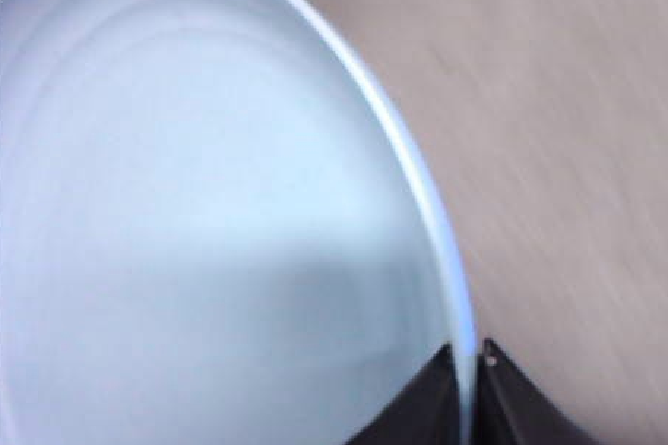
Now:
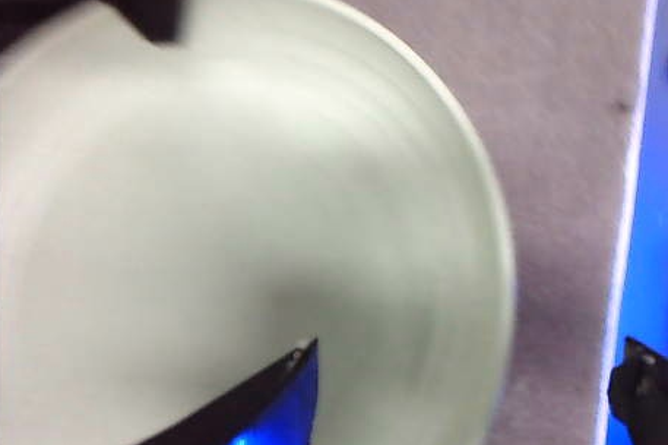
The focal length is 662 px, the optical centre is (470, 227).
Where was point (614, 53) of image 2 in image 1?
out of view
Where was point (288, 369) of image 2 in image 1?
on the gripper
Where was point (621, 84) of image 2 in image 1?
out of view
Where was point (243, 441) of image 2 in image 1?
on the gripper
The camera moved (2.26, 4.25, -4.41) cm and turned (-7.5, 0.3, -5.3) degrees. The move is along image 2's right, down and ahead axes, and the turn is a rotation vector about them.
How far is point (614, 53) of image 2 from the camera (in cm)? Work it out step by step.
Match in image 1: out of view, so can't triangulate
Depth ≈ 29.8 cm
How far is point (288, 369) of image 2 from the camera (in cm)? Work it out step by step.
Match in image 1: it moves with the camera, so can't triangulate
Depth ≈ 11.5 cm
